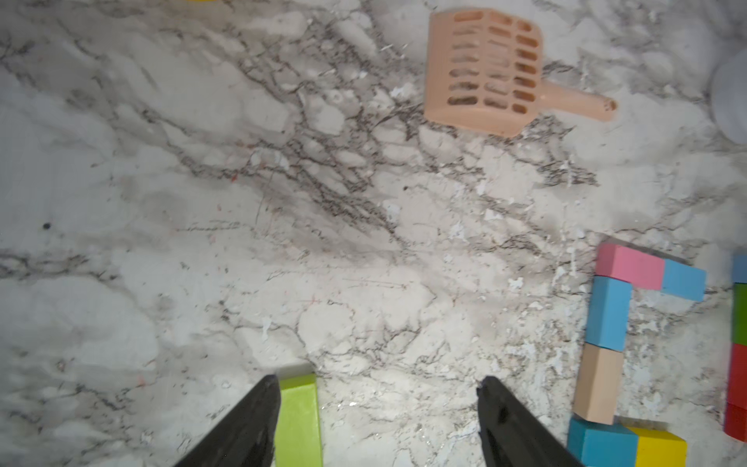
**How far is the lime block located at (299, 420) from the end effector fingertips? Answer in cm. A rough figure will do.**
roughly 12 centimeters

